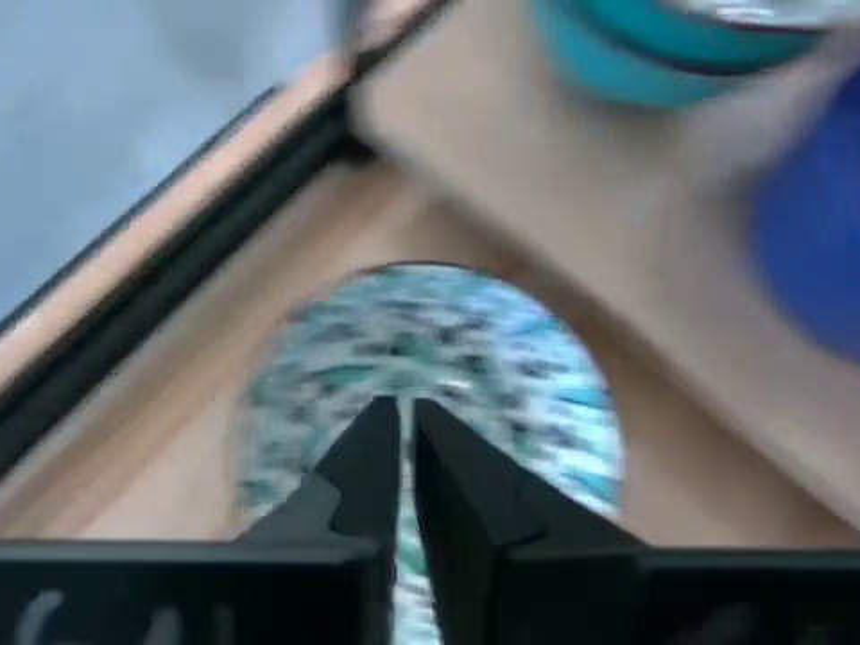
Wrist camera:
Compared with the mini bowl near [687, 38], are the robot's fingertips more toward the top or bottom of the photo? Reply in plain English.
The robot's fingertips are nearer the bottom of the photo than the mini bowl near [687, 38].
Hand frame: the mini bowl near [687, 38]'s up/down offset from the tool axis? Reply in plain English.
The gripper's vertical error to the mini bowl near [687, 38], expressed in its own frame, is 7.7 centimeters up.
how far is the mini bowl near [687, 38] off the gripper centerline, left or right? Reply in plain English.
The horizontal offset in the image from the tool tip to the mini bowl near [687, 38] is 8.3 centimeters to the right.
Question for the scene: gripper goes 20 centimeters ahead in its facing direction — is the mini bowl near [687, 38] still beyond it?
No
